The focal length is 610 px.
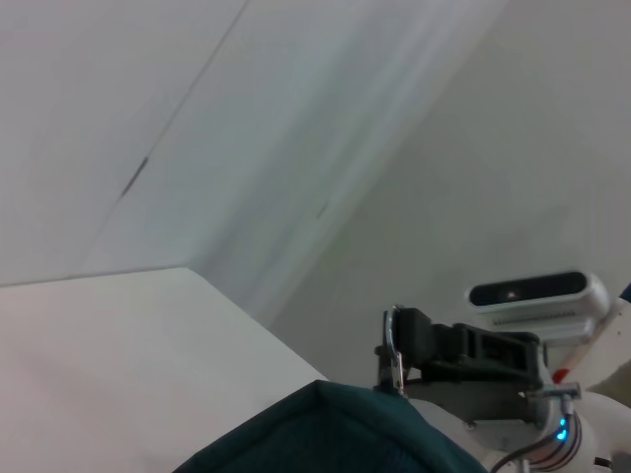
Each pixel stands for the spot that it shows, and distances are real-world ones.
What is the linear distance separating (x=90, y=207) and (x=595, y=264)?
128.7 cm

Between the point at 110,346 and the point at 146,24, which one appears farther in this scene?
the point at 110,346

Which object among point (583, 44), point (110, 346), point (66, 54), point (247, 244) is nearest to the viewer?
point (66, 54)

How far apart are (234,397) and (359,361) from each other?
953 mm

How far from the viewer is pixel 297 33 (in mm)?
629

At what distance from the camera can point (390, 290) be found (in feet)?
4.983

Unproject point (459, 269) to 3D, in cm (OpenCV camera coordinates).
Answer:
(35.4, 8.0, 150.4)

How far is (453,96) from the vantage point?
1456mm

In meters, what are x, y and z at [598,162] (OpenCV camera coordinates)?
(0.660, -0.172, 1.448)

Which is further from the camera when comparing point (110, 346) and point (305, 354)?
point (305, 354)

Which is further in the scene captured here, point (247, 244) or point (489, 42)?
point (489, 42)

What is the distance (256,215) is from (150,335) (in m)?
0.334

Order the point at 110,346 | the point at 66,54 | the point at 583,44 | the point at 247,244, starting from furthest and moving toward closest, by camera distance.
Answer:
the point at 583,44, the point at 247,244, the point at 110,346, the point at 66,54

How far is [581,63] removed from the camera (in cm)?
141.8

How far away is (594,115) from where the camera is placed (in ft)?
4.700

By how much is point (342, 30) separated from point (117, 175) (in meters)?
0.335

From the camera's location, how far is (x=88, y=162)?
1.597 feet

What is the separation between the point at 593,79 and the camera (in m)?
1.420

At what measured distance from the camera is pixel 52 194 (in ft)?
1.564

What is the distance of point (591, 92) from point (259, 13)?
1.122 m

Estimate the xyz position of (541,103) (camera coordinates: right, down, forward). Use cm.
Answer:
(52.5, -31.0, 144.2)

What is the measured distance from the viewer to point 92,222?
555mm

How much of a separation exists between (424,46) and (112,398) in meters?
0.806
